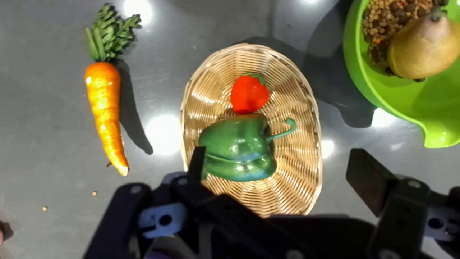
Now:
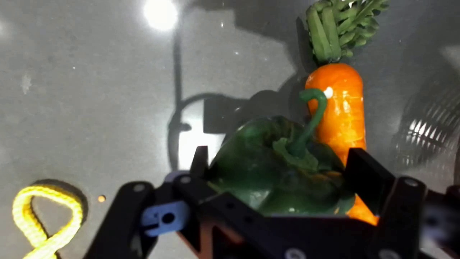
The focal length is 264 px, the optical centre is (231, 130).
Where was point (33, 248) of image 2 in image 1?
out of view
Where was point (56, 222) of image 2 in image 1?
out of view
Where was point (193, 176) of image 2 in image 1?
on the gripper
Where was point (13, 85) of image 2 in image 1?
out of view
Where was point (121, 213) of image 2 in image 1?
on the gripper
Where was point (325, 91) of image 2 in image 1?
[87, 79]
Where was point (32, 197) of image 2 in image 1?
out of view
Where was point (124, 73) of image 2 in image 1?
out of view
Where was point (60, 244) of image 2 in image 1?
out of view
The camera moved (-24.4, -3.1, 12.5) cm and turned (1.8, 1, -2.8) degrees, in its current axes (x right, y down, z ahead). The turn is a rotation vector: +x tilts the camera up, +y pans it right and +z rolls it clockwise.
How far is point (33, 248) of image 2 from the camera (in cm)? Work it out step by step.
In image 1: out of view, so can't triangulate
Estimated depth ≈ 25.5 cm
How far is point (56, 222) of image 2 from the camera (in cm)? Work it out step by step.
In image 1: out of view, so can't triangulate
Estimated depth ≈ 25.1 cm
